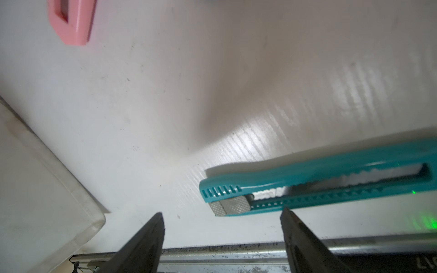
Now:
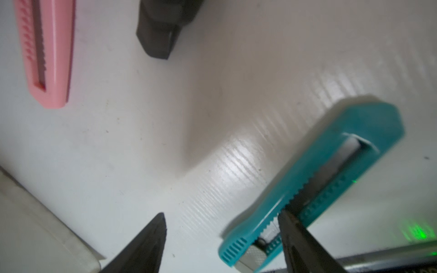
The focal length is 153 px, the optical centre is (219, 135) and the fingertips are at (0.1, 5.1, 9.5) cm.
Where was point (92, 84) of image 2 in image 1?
[118, 22]
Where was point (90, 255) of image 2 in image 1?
[96, 207]
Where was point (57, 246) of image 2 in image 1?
[65, 194]
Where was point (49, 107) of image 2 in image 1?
[69, 43]
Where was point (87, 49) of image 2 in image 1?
out of view
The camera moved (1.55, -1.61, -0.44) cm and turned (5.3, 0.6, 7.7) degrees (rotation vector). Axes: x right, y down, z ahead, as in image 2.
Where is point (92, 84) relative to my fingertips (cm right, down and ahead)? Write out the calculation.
Match in image 1: (118, 22)
Lens distortion: small, but non-square pixels can throw off triangulation
Estimated depth ≈ 10.8 cm
Right of the camera ≈ -9.0 cm
Down from the camera ≈ -3.3 cm
From the fingertips = (right, down, depth) - fingertips = (-9.0, -3.3, 10.8) - (0.1, 5.1, 9.5) = (-9.1, -8.4, 1.3) cm
Would the fingertips close on that exact spot? no
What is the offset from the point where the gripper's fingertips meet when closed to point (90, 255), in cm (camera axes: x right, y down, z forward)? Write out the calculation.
Match in image 1: (96, 207)
Lens distortion: small, but non-square pixels can throw off triangulation
Estimated depth ≈ 22.4 cm
Right of the camera ≈ -18.9 cm
Down from the camera ≈ 16.5 cm
From the fingertips = (right, down, depth) - fingertips = (-18.9, 16.5, 22.4) - (0.1, 5.1, 9.5) = (-19.0, 11.4, 12.9) cm
Would the fingertips close on that exact spot? no
